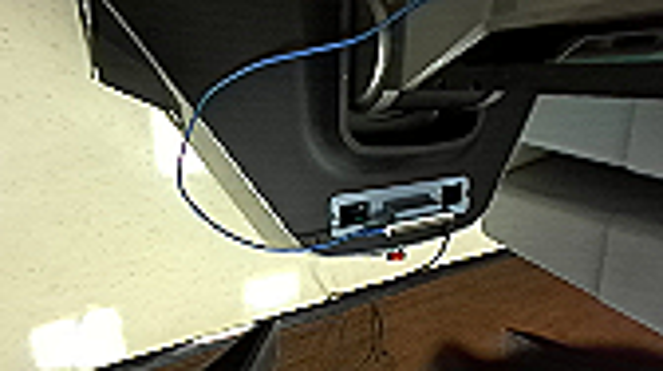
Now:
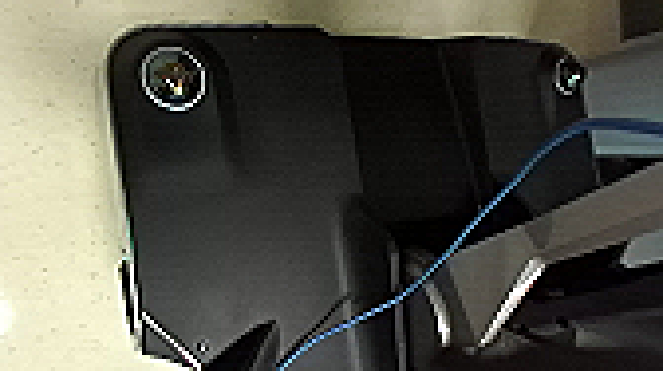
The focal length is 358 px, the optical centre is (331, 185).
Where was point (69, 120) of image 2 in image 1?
out of view
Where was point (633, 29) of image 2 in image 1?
out of view
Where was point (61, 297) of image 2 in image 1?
[22, 63]
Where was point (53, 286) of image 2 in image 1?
[13, 49]
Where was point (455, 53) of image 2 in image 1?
out of view
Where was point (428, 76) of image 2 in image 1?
out of view
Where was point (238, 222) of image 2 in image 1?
out of view
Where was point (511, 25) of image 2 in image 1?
out of view
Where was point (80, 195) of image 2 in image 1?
out of view
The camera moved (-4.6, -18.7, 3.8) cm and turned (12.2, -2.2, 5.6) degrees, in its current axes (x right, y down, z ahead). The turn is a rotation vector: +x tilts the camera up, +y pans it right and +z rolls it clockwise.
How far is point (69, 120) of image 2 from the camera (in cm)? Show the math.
Match in image 1: out of view, so can't triangulate
Estimated depth ≈ 53.2 cm
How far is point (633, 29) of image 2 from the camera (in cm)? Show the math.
Match in image 1: out of view, so can't triangulate
Estimated depth ≈ 106.0 cm
